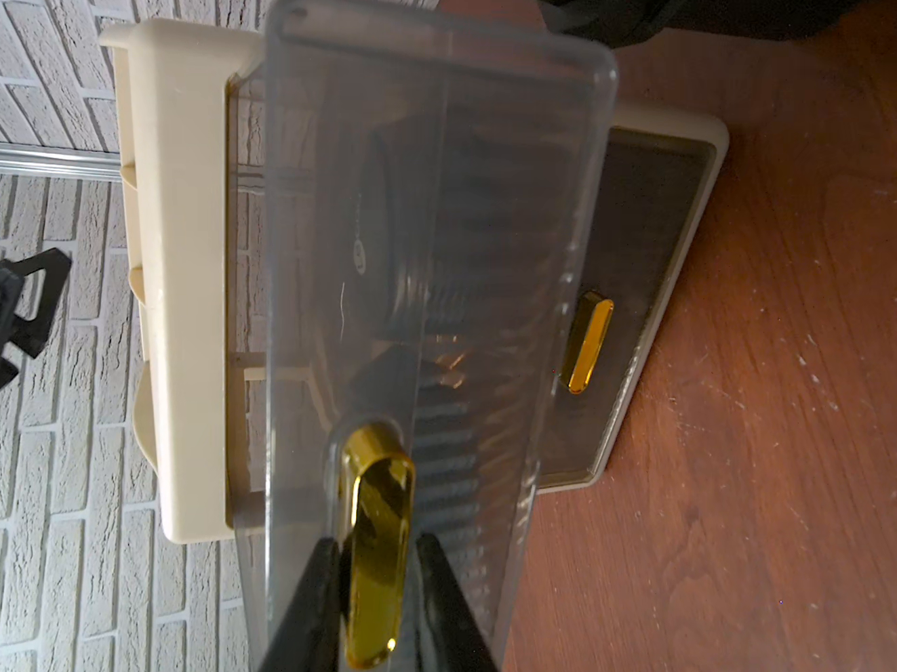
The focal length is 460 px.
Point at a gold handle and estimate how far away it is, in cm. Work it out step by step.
Position in the image: (373, 499)
Opposite edges: (344, 546), (407, 546)
Span in the image = 407 - 344 = 63 px
Physical span ~ 1.2 cm
Distance = focal length * physical span / span in the image = 460 * 1.2 / 63 = 8.8 cm
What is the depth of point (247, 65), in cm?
14.5
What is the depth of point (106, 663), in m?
0.625
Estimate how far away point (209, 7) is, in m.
0.505
